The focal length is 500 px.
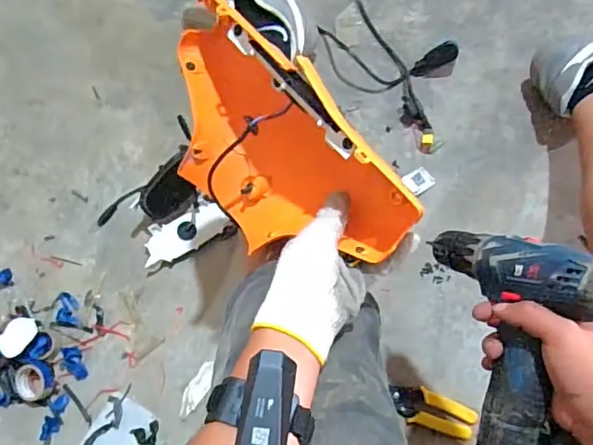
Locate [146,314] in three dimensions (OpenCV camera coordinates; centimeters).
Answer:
(-22.0, 14.3, 75.7)

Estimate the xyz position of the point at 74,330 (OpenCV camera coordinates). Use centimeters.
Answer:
(-32.7, 16.6, 75.8)

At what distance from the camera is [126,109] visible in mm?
869

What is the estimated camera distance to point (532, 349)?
0.39m

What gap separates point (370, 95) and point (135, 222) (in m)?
0.42

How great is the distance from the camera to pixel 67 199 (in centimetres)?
82.7

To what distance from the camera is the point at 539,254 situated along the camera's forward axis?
398 mm

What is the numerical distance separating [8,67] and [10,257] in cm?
30.2

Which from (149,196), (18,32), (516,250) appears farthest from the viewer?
(18,32)

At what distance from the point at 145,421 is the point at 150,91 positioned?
1.714ft

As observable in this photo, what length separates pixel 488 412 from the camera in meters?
0.40

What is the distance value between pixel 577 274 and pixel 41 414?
0.72 meters

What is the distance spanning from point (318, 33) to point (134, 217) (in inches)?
16.09

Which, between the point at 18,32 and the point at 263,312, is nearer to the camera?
the point at 263,312

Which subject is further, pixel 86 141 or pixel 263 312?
pixel 86 141

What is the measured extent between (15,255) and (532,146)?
32.04 inches

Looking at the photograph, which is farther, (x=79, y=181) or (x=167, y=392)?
(x=79, y=181)

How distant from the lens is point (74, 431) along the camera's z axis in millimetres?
713

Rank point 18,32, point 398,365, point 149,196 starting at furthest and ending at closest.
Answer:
point 18,32 > point 149,196 > point 398,365

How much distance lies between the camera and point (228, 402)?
1.184ft

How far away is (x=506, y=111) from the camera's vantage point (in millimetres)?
800

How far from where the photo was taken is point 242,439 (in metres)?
0.32

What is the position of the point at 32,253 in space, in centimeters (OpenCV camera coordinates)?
(-40.2, 5.6, 81.1)
